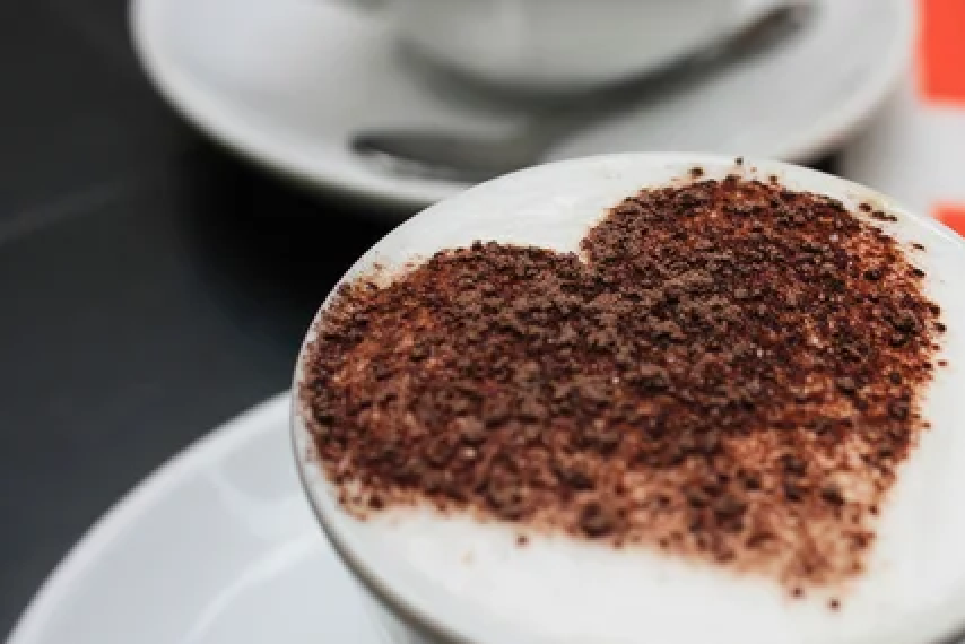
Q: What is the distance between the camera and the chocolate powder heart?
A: 21.2 cm
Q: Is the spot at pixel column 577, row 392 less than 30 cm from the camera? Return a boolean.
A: True
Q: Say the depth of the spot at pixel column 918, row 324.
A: 22.6 cm
